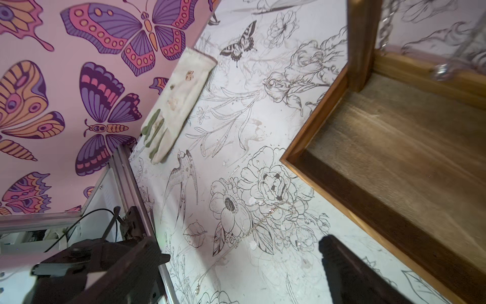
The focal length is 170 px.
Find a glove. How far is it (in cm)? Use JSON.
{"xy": [173, 107], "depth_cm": 40.2}
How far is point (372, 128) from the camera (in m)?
0.195
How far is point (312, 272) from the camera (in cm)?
20.3
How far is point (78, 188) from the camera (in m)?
0.541
